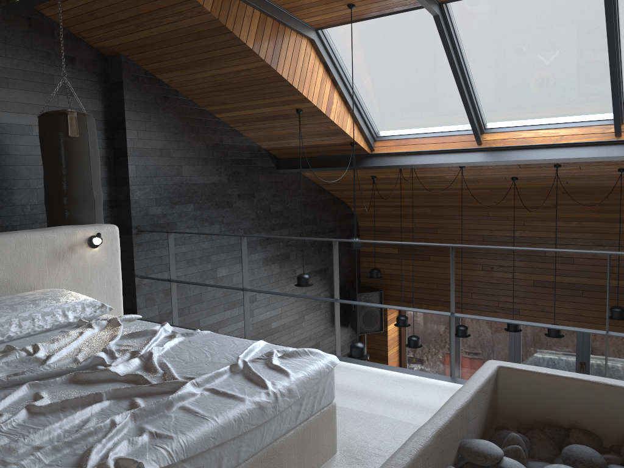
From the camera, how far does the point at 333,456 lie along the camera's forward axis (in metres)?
2.29

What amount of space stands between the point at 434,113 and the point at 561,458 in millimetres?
4629

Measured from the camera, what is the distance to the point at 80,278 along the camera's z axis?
344cm

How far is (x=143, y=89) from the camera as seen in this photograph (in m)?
5.43

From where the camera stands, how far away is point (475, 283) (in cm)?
821

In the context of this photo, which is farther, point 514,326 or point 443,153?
point 514,326

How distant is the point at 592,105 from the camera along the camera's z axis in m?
5.17

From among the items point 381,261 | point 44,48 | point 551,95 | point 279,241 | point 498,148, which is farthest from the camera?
point 381,261

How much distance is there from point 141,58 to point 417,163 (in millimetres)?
3147

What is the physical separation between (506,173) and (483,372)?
15.3 feet

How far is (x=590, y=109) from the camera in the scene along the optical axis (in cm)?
523

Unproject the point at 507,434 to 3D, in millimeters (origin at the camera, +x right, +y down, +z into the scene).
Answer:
(738, 763, 2042)

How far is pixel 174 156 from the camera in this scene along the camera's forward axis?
5791mm

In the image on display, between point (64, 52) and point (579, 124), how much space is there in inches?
195

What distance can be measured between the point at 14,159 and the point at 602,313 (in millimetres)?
7185

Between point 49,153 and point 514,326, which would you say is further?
point 514,326

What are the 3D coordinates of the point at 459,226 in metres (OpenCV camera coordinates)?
(2.24, -0.10, 8.23)

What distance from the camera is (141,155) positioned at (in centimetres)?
543

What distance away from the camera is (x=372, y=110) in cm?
629

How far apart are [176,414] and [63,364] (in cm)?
78

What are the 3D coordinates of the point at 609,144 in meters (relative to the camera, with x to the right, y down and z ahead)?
(2.84, -0.84, 5.15)

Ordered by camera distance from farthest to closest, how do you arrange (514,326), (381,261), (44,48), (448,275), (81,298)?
(381,261) > (448,275) > (514,326) > (44,48) > (81,298)

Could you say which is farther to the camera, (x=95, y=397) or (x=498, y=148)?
(x=498, y=148)
